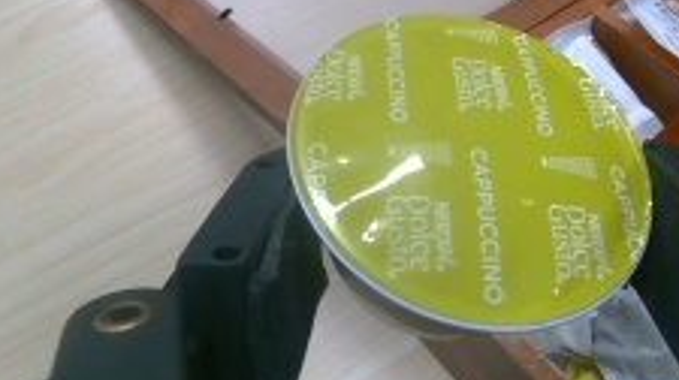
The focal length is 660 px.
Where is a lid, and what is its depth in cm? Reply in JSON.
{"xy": [472, 185], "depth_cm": 8.6}
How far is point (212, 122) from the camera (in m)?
0.278
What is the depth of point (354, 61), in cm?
9.5
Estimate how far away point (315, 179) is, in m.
0.084
